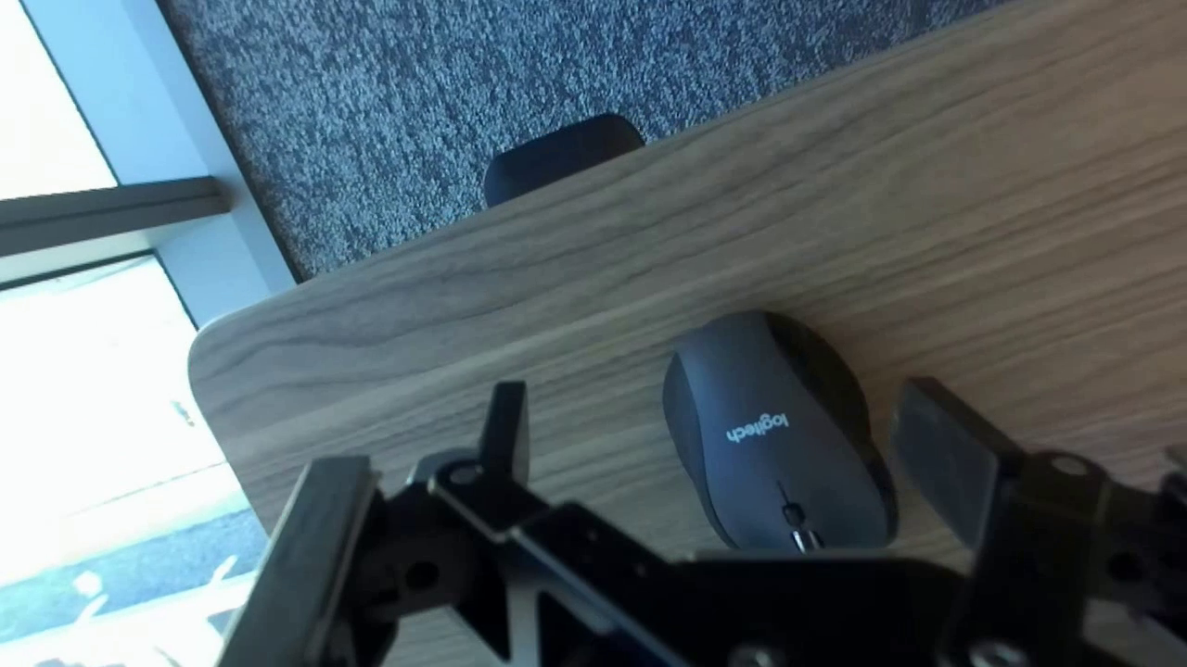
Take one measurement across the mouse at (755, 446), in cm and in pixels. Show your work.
Actual size: about 6.7 cm
Edges: (686, 469), (867, 410)
Size in the image = sqrt((867 - 686)^2 + (469 - 410)^2) = 190 px
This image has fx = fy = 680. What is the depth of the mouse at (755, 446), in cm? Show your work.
Distance = focal length * actual size / size in the image = 680 * 6.7 / 190 = 24.0 cm
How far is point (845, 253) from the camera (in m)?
0.240
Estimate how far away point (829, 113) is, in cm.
22.9
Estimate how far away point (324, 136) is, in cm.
101.3
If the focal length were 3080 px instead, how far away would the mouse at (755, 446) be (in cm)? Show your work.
Distance = focal length * actual size / size in the image = 3080 * 6.7 / 190 = 108.6 cm
